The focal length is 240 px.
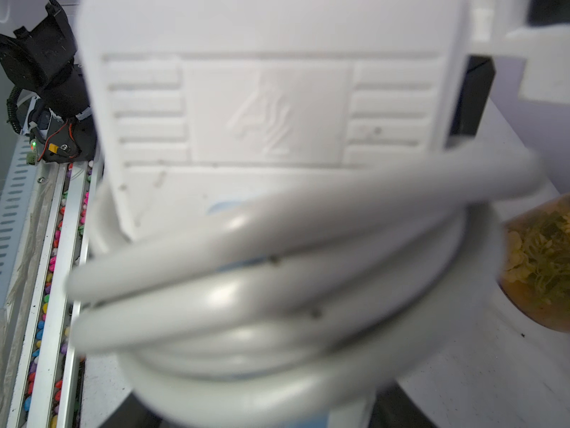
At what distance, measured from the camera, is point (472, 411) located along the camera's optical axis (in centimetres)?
29.6

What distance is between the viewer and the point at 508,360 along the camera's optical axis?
0.323 m

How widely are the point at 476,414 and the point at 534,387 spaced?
0.269 ft

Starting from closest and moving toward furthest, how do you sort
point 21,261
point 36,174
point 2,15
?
point 2,15, point 21,261, point 36,174

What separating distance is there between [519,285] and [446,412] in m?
0.173

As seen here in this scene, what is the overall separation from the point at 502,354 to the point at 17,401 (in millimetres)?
561

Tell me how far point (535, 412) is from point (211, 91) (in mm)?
458

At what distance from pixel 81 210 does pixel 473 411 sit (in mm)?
550

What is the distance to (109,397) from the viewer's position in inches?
9.74

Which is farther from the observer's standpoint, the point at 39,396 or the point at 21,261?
the point at 21,261

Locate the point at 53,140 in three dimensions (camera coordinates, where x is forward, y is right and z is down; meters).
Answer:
(0.336, -0.360, -0.106)

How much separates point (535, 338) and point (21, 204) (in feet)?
2.322

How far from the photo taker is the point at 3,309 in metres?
0.260

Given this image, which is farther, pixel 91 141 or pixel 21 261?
pixel 91 141

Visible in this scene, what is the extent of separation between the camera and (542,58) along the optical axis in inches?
3.14

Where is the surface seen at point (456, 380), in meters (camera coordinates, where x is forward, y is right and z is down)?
(0.306, 0.198, 0.181)

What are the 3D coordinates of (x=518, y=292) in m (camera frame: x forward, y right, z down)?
(0.338, 0.295, 0.093)

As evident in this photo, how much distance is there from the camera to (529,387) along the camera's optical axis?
314 millimetres

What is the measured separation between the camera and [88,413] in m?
0.241

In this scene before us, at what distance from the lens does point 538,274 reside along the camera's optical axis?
31.4 cm

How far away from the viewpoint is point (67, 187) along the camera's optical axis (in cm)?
33.1

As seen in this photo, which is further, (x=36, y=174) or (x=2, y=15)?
(x=36, y=174)

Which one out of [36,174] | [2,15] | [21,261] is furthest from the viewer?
[36,174]
